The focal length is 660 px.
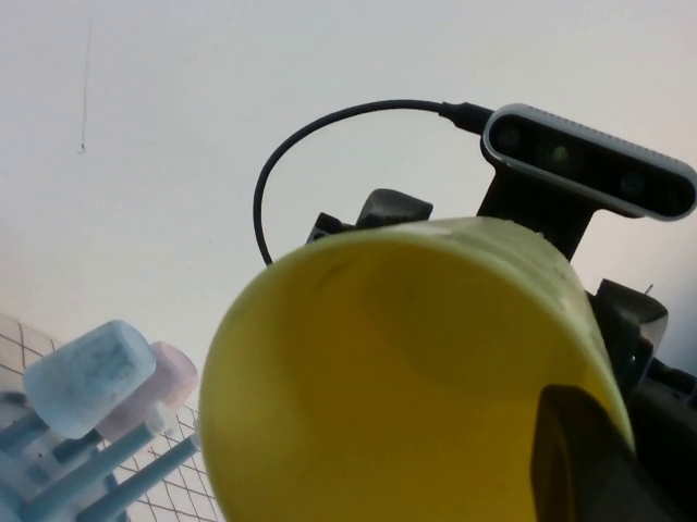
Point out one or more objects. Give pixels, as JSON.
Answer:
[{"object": "cup", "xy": [392, 371]}]

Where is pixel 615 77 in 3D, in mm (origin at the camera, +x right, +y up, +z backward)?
(332, 236, -811)

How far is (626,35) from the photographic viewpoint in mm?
776

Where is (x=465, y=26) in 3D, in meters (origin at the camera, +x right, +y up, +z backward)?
(0.129, 0.260, -0.706)

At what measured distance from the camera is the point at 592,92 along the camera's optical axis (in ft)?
2.601

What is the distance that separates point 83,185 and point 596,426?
648 mm

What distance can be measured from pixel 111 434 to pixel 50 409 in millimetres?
81

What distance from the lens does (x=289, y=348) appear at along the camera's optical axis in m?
0.152

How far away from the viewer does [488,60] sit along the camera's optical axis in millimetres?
743

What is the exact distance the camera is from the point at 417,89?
739 mm

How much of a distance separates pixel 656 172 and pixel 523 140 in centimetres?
4.9

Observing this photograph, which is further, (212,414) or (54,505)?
(54,505)

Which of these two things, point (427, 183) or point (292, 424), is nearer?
point (292, 424)

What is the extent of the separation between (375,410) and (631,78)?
0.794m

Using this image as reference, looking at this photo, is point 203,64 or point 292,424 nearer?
point 292,424

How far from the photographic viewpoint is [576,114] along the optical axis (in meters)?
0.806

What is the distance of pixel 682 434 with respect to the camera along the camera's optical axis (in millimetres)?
92

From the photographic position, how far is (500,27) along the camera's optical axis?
0.720 metres
